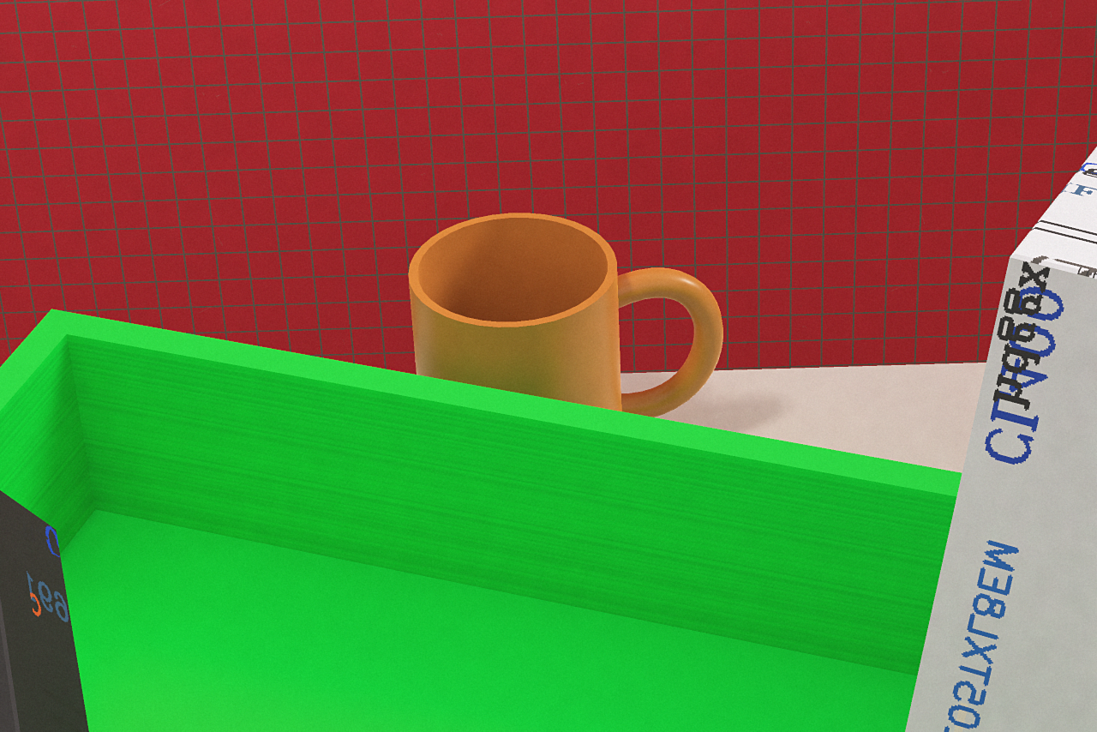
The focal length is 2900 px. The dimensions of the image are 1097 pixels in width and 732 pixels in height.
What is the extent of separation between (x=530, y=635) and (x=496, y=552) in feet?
0.10

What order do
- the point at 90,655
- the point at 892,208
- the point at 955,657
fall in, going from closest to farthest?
the point at 955,657
the point at 90,655
the point at 892,208

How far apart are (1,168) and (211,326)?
0.390ft

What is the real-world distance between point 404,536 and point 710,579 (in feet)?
0.34

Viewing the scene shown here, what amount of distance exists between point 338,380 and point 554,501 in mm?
78

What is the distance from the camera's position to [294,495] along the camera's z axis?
0.94m

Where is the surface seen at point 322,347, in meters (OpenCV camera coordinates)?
(-0.102, -0.008, 1.312)

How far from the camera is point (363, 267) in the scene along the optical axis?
4.222 ft

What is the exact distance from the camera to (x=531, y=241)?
97.5 cm

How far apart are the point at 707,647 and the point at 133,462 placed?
0.20m

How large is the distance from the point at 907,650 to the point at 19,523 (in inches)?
11.16

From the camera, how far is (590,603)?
92.6 centimetres

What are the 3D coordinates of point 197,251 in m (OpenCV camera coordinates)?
(-0.155, -0.051, 1.283)

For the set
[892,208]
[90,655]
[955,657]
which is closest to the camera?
[955,657]

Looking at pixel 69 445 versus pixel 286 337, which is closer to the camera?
pixel 69 445

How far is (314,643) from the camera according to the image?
3.016ft

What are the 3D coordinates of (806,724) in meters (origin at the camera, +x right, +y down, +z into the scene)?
(0.078, 0.109, 0.879)

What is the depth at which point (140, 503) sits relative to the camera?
0.97 meters

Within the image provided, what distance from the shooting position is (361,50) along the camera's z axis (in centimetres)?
122.4

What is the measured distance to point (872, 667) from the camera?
2.950 feet

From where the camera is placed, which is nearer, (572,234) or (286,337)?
(572,234)

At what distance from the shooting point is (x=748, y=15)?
1213 mm
